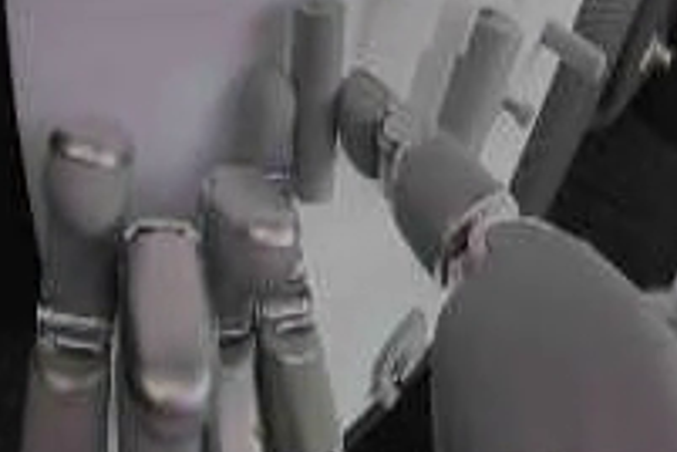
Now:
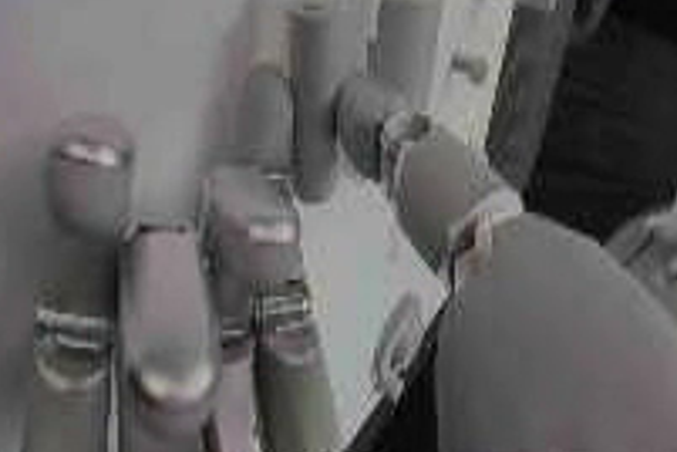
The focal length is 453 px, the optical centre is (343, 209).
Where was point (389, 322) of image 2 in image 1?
[394, 333]
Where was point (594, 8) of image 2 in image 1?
[618, 99]
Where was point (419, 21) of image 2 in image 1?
[497, 47]
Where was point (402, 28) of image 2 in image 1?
[483, 49]
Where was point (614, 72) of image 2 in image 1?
[625, 167]
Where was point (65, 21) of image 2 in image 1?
out of view
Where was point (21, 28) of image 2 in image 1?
out of view
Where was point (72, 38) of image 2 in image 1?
out of view
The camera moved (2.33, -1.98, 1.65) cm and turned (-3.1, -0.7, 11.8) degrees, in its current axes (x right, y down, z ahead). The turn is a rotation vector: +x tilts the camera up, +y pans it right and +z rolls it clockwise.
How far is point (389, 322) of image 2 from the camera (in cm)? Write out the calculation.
Same point in image 1: (394, 333)
Lens distortion: too large to triangulate
Depth ≈ 31.6 cm
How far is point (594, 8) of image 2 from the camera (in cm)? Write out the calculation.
Same point in image 1: (618, 99)
Lens distortion: too large to triangulate
Depth ≈ 125.4 cm
